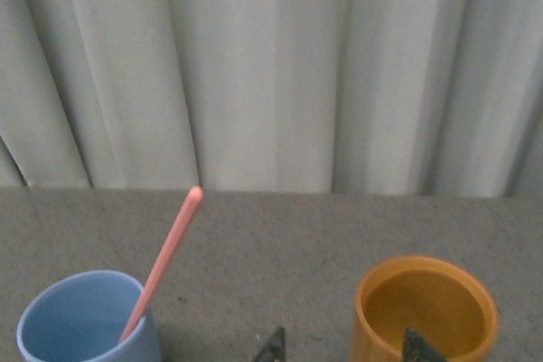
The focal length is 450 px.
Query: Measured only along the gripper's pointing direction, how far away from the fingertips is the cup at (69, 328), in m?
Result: 0.162 metres.
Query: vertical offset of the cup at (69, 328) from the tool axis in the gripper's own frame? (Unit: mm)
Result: 142 millimetres down.
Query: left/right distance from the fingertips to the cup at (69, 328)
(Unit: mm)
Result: 169 millimetres to the left.
